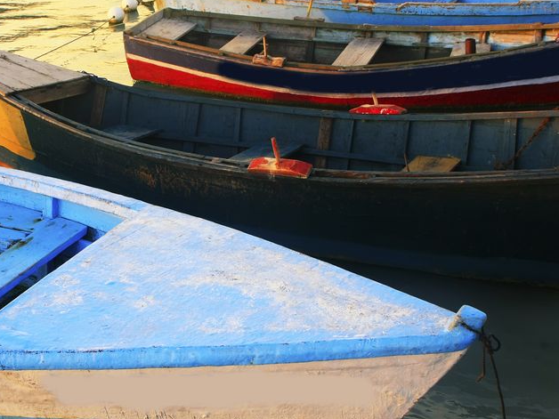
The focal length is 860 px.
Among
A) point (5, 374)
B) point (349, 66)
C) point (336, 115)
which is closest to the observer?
point (5, 374)

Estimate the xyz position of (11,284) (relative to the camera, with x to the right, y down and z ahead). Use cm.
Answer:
(-162, 45, 509)

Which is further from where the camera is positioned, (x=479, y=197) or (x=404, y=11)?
(x=404, y=11)

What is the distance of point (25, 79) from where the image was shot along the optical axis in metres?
8.79

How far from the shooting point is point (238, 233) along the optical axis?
5.41m

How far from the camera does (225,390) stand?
177 inches

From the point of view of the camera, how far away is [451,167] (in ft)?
25.5

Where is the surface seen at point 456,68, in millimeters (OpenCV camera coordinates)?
(1995, -1604, 9817)

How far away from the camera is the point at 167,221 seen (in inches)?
215

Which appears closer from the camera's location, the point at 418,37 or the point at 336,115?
the point at 336,115

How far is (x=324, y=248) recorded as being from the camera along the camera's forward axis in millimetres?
7607

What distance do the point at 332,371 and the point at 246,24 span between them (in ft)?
26.8

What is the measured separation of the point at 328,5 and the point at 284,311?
820 cm

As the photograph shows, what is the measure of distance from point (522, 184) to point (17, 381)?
4.07m

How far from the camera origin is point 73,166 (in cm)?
834

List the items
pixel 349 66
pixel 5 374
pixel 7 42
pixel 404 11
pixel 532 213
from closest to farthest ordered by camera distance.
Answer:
pixel 5 374 → pixel 532 213 → pixel 349 66 → pixel 404 11 → pixel 7 42

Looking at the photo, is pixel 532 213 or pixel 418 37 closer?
pixel 532 213

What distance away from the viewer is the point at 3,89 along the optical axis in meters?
8.38

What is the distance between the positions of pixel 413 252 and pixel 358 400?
3.00 meters

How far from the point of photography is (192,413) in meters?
4.67

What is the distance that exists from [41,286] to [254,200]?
3.01 meters

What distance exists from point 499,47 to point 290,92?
8.66 ft

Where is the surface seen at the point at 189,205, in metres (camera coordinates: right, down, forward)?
(-0.83, -0.03, 7.82)
